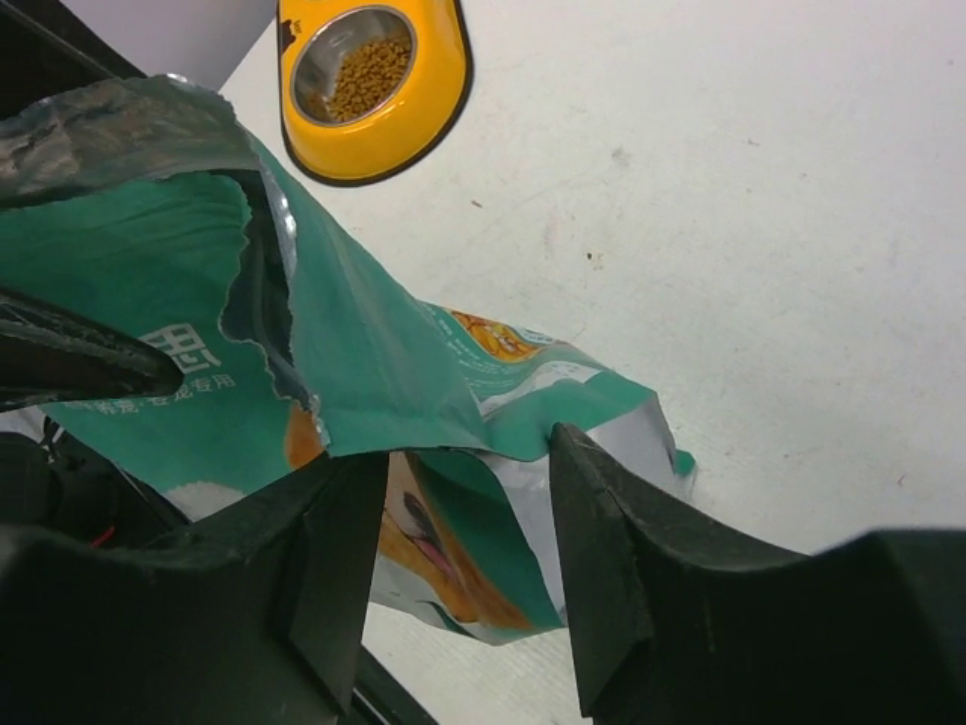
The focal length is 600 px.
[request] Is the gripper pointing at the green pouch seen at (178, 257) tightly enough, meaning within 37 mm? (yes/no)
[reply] No
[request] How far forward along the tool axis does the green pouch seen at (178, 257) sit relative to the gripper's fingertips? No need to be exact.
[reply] 0.05 m.
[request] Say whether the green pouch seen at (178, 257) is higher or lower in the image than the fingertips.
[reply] Higher.
